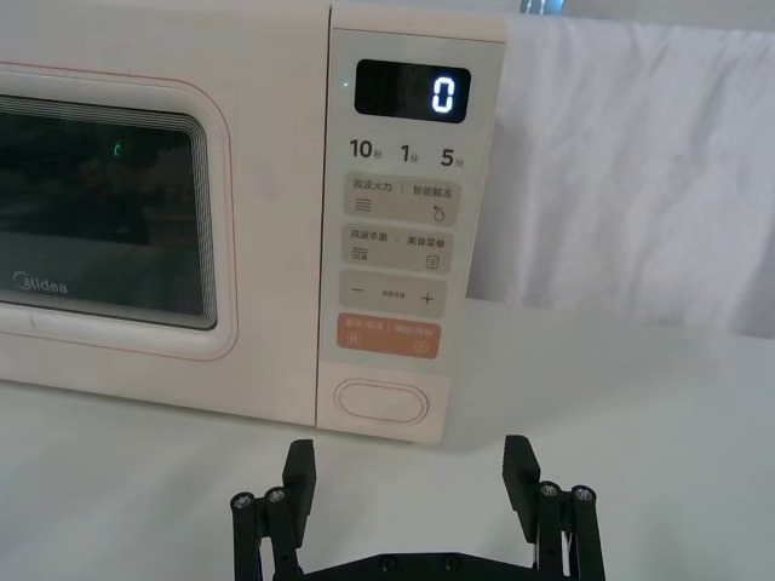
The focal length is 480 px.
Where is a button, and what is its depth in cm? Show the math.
Position in the image: (361, 398)
Opposite edges: (334, 394), (427, 407)
Size in pixels = sqrt((427 - 334)**2 + (407 - 394)**2) = 94 px
Real size ~ 5.8 cm
Distance from the camera = focal length * real size / size in pixels = 480 * 5.8 / 94 = 29.6 cm
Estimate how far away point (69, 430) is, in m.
0.301
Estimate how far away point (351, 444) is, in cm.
31.4
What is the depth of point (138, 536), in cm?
24.1
